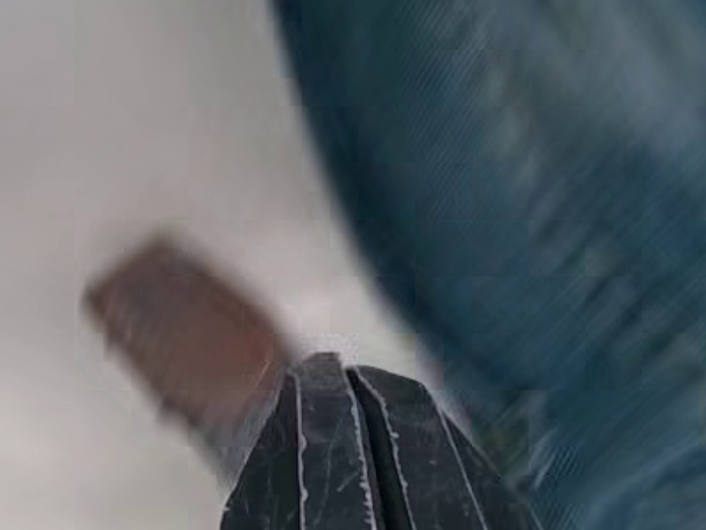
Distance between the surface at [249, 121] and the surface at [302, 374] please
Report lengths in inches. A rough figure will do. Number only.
3
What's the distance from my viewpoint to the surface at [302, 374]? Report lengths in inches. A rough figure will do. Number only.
3
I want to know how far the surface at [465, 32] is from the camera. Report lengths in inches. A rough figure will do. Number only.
6
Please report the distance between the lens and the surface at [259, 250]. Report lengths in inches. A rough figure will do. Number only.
6
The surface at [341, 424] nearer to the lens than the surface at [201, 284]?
Yep.
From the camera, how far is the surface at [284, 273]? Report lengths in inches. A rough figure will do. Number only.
6
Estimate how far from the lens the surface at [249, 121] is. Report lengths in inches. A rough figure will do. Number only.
6
